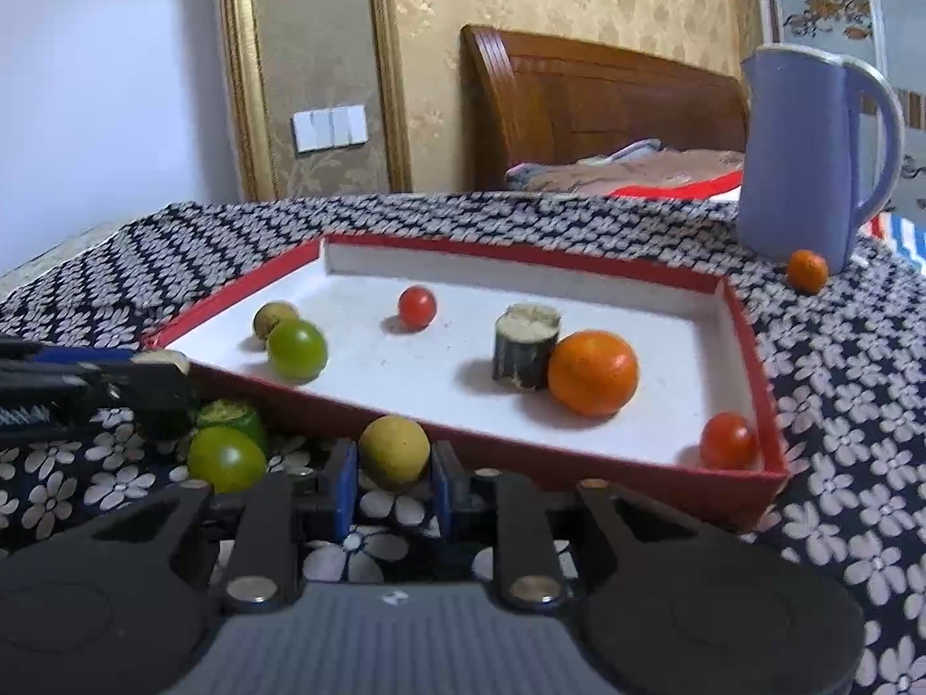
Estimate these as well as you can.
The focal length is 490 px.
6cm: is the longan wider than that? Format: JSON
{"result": false}
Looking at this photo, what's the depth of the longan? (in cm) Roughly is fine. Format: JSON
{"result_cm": 14}
